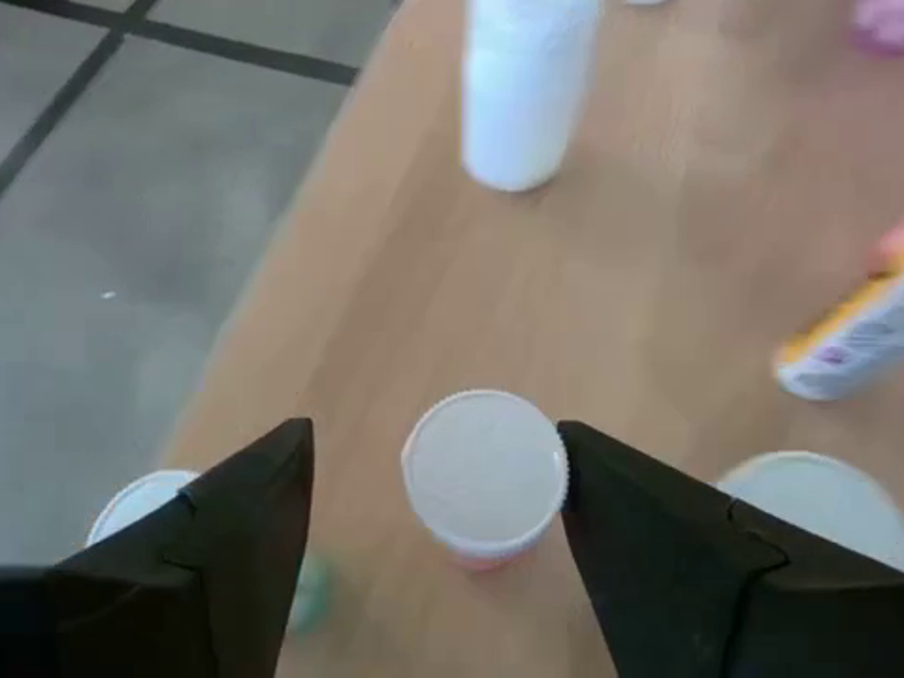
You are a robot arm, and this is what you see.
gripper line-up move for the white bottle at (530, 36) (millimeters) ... right: 23, up: 75
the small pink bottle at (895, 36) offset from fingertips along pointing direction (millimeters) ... 123
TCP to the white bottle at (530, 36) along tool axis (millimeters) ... 65
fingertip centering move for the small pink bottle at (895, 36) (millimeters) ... right: 154, up: 82
